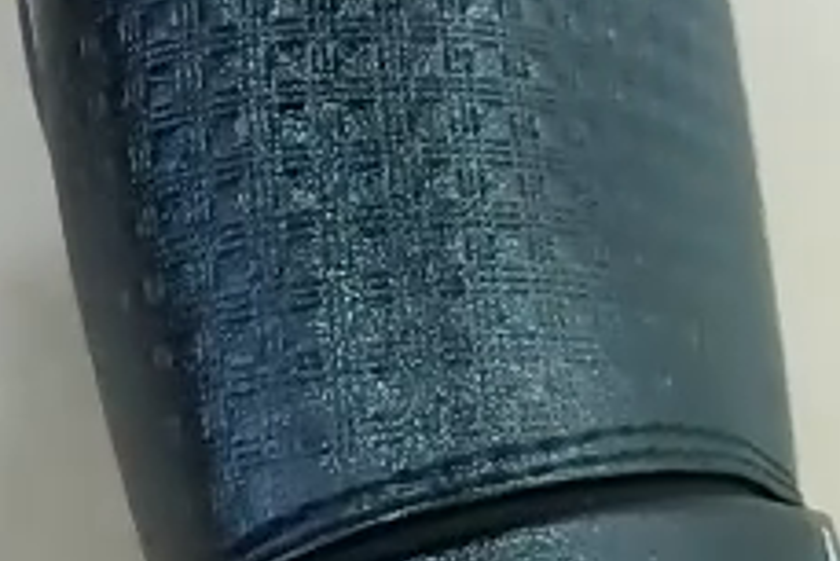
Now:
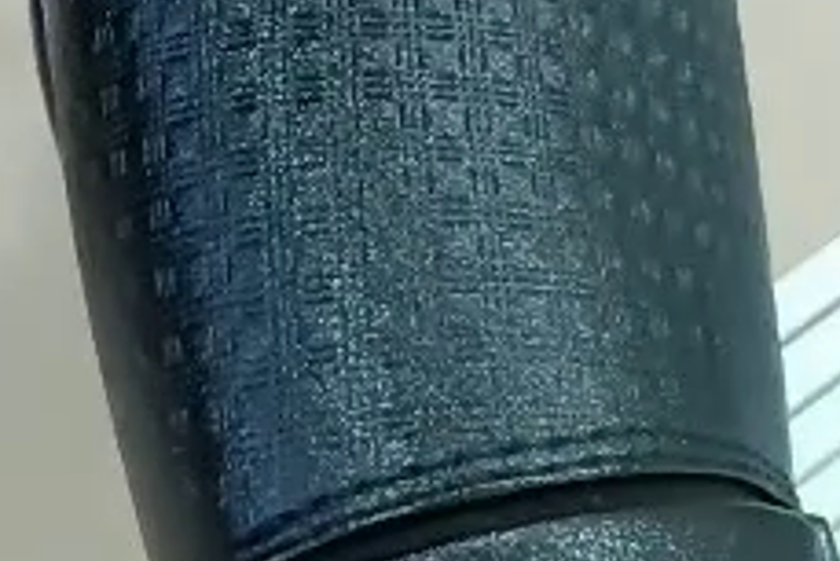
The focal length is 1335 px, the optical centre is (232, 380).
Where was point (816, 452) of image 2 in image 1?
out of view
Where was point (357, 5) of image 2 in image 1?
moved
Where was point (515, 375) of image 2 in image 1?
moved
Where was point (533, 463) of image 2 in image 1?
moved
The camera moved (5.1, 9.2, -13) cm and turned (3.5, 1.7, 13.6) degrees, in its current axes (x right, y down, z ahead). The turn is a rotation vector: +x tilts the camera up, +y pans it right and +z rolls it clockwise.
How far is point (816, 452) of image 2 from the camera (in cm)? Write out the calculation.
Same point in image 1: out of view, so can't triangulate
Estimated depth ≈ 55.3 cm
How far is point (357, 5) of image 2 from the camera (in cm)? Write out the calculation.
Same point in image 1: it moved, so can't triangulate
Estimated depth ≈ 10.4 cm
